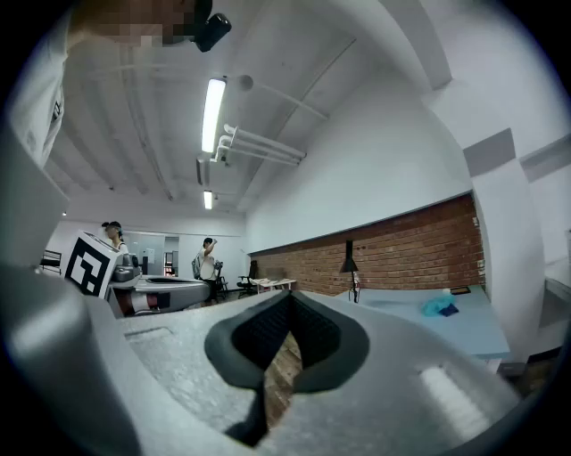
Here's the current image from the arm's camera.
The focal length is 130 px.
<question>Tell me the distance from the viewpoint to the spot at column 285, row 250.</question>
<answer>Approximately 8.7 ft.</answer>
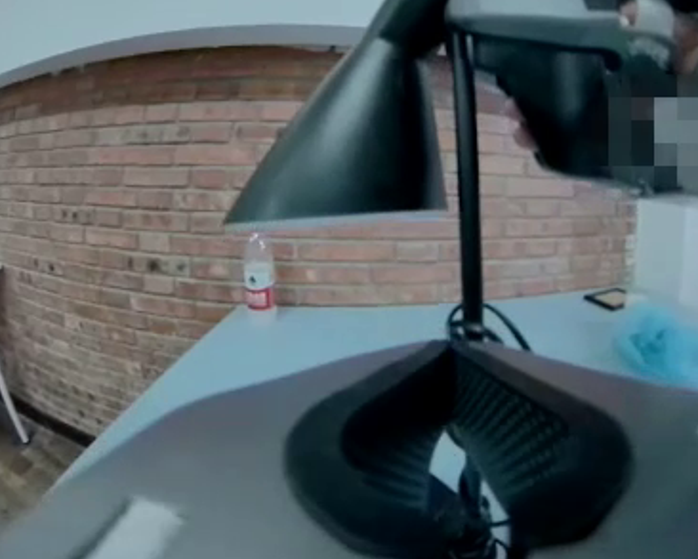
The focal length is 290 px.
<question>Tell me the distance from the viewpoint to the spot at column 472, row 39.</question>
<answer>Approximately 0.3 ft.</answer>
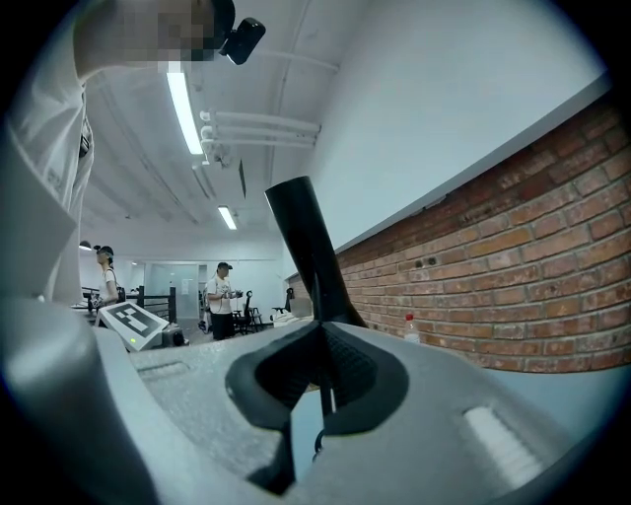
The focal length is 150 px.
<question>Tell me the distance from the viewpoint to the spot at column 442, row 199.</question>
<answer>Approximately 1.6 ft.</answer>
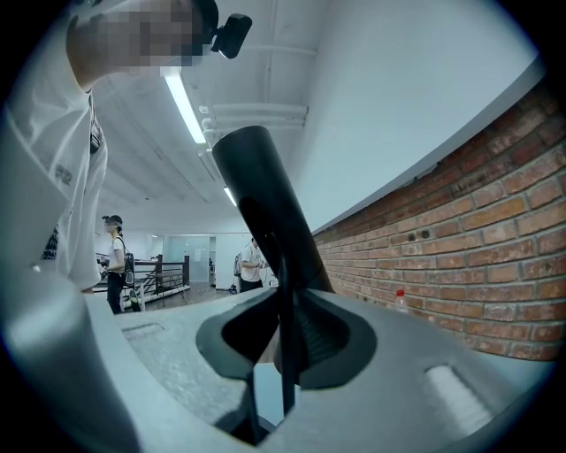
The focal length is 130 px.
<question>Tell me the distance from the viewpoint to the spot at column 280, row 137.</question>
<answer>Approximately 6.5 ft.</answer>
